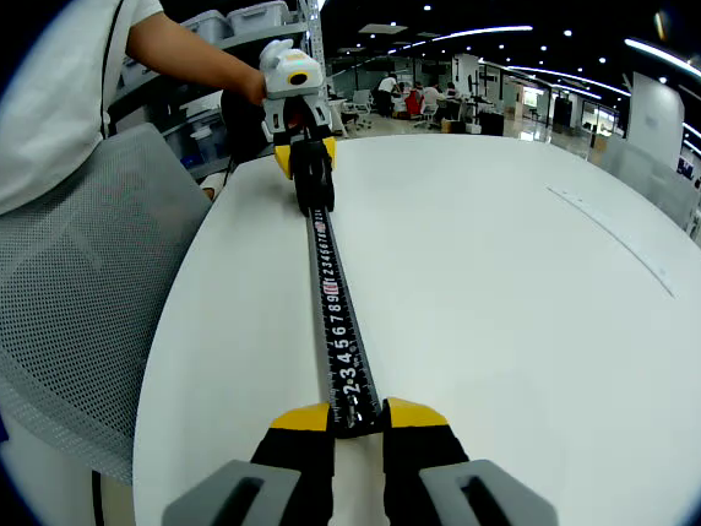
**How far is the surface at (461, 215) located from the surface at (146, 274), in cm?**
About 36.8 cm.

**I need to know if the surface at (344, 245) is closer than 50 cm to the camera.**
Yes.

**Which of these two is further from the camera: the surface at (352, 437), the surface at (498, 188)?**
The surface at (498, 188).

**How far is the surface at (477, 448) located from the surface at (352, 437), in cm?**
About 6.7 cm.

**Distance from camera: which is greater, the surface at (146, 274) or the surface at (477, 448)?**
The surface at (146, 274).

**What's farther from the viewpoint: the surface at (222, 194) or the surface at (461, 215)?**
The surface at (222, 194).

